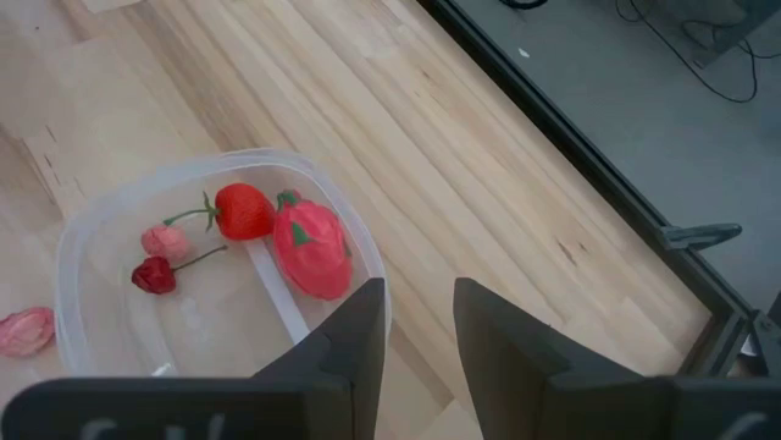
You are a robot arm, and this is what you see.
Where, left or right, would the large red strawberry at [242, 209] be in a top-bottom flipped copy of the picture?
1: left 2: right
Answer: 1: left
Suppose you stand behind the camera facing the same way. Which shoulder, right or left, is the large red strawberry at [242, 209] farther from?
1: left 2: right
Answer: 2: right
